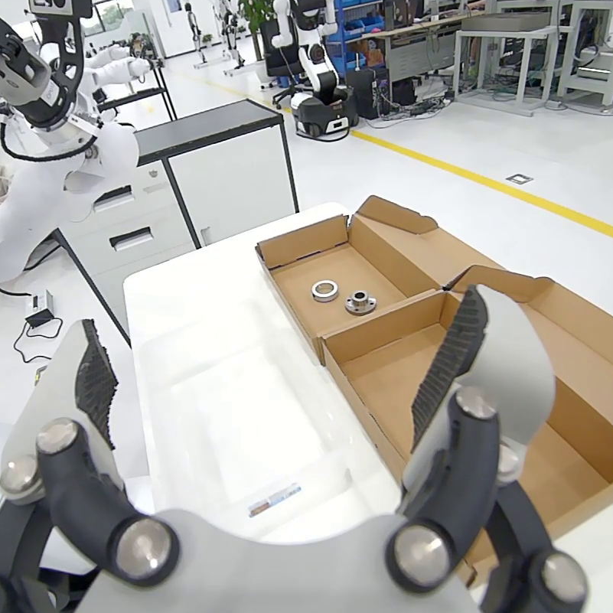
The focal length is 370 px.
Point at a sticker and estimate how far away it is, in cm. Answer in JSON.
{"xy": [293, 490], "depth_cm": 44.5}
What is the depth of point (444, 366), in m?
0.092
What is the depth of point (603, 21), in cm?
313.9
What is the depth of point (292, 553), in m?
0.059
